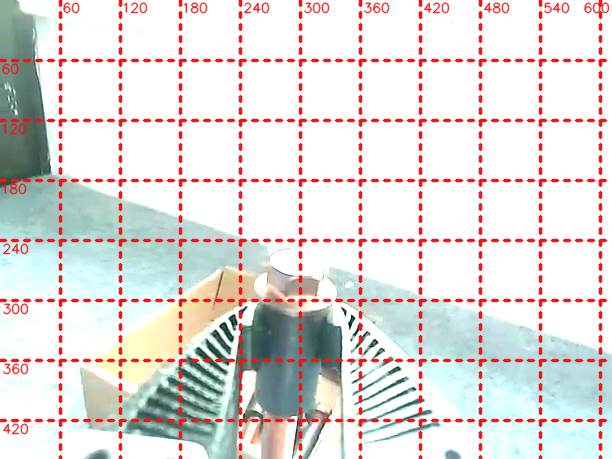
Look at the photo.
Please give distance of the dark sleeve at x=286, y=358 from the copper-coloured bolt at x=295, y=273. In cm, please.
2.5 cm.

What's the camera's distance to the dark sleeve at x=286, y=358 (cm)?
11.5 cm.

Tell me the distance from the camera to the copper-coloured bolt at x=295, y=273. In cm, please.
10.7 cm.

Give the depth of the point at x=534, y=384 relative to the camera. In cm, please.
37.3 cm.

